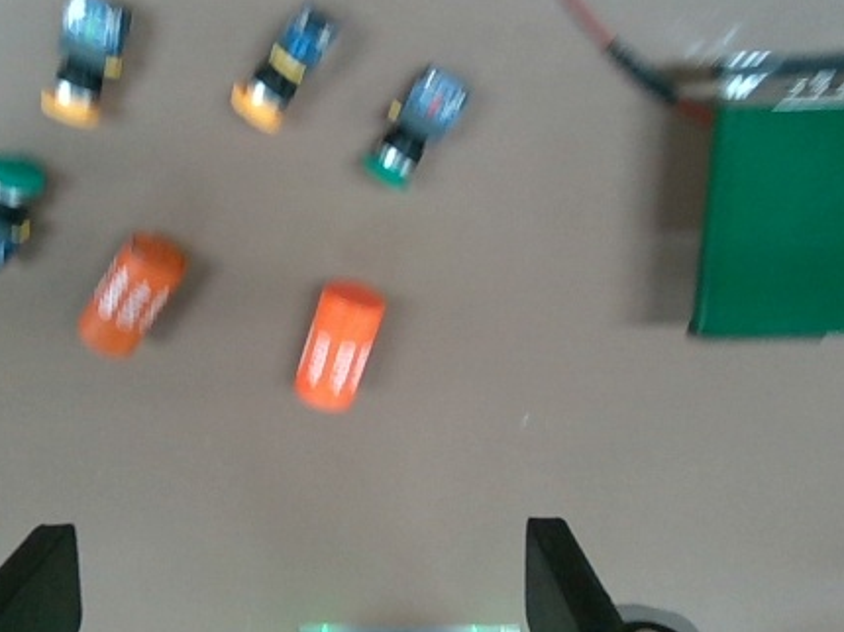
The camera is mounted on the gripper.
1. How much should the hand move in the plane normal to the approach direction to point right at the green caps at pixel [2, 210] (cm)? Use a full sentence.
Aiming the tool tip at the green caps at pixel [2, 210] without moving forward requires 23.4cm left and 5.9cm up.
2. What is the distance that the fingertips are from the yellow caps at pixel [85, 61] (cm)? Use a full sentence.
The distance from the fingertips to the yellow caps at pixel [85, 61] is 40.6cm.
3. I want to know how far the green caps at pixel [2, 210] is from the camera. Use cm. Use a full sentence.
Looking through the camera, the green caps at pixel [2, 210] are about 52.3cm away.
